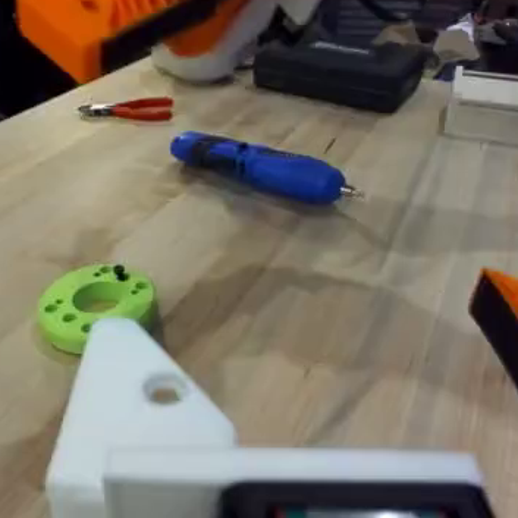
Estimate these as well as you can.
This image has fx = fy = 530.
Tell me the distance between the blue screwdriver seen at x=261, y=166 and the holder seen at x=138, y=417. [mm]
455 millimeters.
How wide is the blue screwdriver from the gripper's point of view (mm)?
47 millimeters.
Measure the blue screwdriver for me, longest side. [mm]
220 millimeters.
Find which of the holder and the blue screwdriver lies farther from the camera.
The blue screwdriver.
